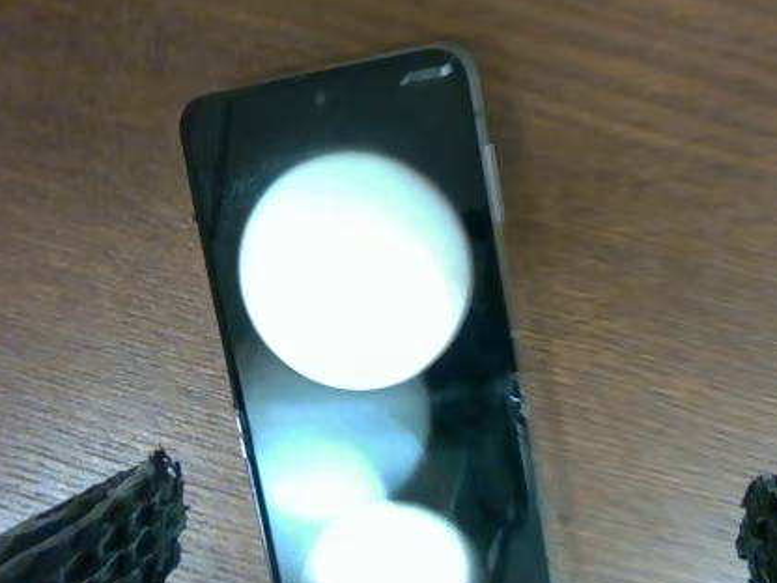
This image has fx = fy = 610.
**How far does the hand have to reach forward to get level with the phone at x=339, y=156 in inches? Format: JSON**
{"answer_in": 3}

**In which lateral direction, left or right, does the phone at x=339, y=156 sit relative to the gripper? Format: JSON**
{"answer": "left"}

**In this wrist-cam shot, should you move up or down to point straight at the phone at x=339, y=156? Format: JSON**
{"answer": "up"}

